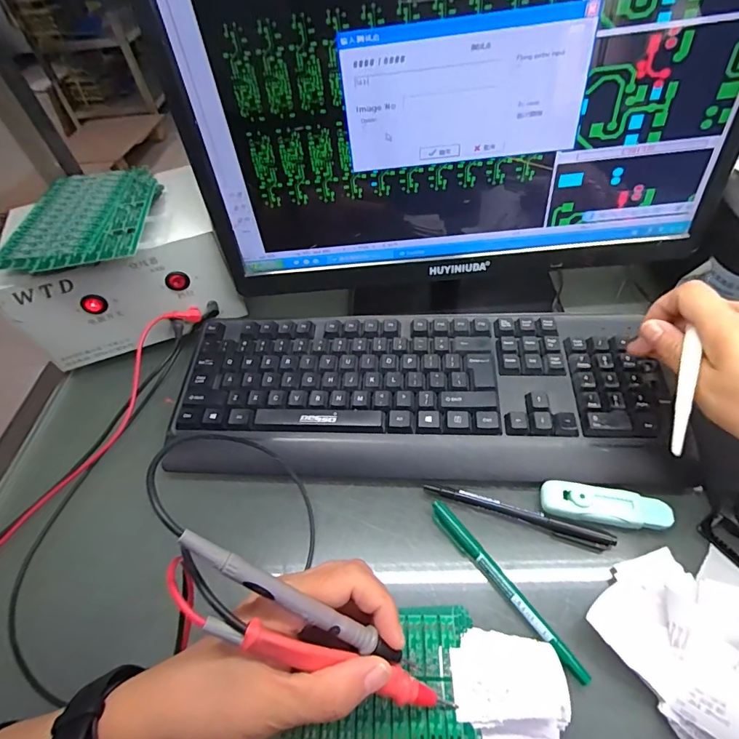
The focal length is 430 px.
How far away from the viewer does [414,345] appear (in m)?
0.405

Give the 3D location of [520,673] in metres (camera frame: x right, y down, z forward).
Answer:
(0.086, 0.174, 0.246)

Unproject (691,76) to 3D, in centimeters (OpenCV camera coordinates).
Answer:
(23.2, -21.2, 31.1)

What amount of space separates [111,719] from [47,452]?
32.3 cm

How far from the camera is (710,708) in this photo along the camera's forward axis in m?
0.229

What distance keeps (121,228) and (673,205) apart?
1.613 feet

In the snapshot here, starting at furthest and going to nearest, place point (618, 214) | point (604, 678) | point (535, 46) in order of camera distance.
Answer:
point (618, 214) → point (535, 46) → point (604, 678)

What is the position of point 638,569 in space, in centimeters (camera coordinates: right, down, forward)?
(18.6, 13.7, 29.7)

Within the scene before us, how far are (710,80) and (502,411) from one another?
11.20 inches

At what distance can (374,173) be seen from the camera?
363 millimetres

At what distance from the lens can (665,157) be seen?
0.350 metres

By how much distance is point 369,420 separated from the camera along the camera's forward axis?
1.220ft

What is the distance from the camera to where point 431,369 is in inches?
15.29

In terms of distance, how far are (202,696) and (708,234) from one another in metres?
0.508

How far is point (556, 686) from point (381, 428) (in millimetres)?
203

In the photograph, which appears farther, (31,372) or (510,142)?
(31,372)

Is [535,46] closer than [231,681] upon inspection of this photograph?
No

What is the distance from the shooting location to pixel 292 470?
364 millimetres

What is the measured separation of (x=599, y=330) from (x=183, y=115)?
39.5cm

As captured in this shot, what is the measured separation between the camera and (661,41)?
0.298 metres

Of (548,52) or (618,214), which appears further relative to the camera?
(618,214)

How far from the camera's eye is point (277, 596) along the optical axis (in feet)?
0.667

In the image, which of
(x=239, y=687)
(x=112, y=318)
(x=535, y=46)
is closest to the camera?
(x=239, y=687)
